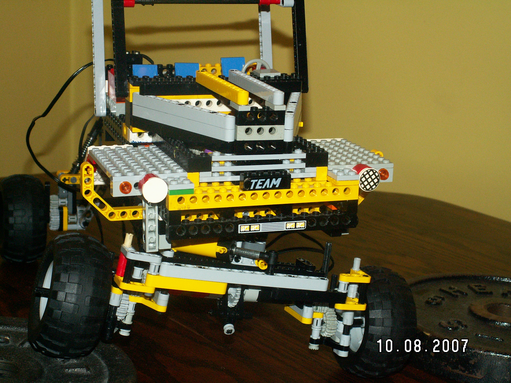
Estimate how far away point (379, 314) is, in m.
0.75
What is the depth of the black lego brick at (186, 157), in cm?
70.8
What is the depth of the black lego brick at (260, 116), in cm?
67.6
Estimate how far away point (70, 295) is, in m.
0.67
